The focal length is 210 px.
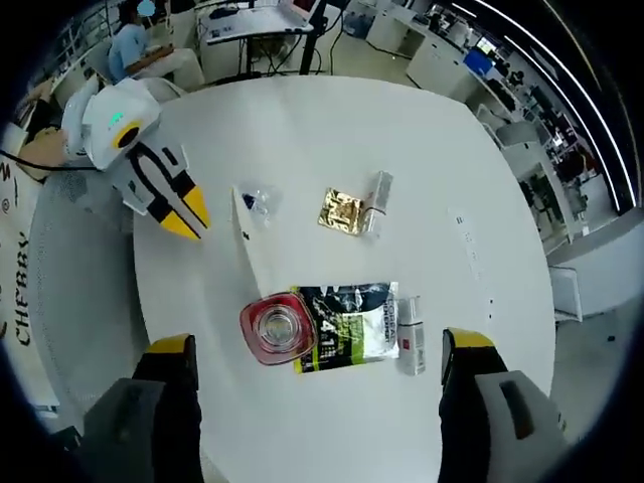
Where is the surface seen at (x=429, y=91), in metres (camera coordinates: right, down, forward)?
(1.320, -1.811, 1.818)

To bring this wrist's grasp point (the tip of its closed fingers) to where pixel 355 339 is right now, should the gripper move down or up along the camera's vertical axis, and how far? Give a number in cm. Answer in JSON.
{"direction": "down", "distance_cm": 7.7}

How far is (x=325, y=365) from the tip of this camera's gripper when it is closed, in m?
0.16

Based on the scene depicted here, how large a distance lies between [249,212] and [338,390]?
285mm

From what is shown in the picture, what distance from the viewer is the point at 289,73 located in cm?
150.2

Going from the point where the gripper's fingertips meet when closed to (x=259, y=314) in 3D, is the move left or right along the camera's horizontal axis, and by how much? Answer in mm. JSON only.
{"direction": "left", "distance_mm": 44}

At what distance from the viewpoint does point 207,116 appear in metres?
0.34

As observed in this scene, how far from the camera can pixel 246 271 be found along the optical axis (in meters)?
0.27

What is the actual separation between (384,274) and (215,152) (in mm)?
345

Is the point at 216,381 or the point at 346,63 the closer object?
the point at 216,381

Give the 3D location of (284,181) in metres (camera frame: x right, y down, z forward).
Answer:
(-0.054, -0.095, 0.323)

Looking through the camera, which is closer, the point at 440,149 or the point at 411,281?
the point at 411,281

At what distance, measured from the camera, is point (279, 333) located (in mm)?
108

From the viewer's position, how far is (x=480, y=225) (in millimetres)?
399

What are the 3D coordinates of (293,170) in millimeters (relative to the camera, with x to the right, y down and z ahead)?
(-42, -117, 332)

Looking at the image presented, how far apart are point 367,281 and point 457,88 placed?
2.50m

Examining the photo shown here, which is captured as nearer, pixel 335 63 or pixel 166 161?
pixel 166 161

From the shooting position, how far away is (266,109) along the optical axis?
36.7 centimetres

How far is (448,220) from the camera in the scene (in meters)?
0.38

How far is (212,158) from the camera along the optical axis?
1.017 feet

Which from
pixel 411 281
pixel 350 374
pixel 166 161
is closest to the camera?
pixel 166 161

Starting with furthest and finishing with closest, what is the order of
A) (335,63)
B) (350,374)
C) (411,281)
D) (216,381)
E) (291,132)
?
(335,63)
(291,132)
(411,281)
(350,374)
(216,381)

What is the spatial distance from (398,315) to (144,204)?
1.163ft

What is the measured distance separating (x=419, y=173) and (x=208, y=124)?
439 mm

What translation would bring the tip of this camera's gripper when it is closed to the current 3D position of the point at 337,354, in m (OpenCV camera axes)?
(0.014, 0.095, 0.129)

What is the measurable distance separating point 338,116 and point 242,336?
445 mm

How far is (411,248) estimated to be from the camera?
0.33m
